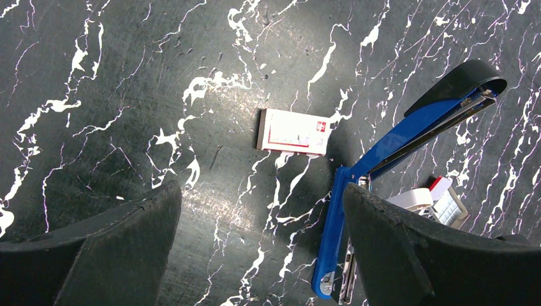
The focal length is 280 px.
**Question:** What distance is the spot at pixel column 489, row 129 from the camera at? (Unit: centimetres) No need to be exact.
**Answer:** Approximately 37 cm.

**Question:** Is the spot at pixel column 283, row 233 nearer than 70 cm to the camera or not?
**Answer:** Yes.

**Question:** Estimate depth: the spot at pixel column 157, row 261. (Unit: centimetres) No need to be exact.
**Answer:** Somewhere near 12 cm.

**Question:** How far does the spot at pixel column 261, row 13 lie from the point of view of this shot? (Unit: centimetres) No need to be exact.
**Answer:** Its depth is about 25 cm.

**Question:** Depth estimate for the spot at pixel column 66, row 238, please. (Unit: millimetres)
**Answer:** The spot at pixel column 66, row 238 sits about 72 mm away.

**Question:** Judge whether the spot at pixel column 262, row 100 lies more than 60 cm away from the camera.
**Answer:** No.

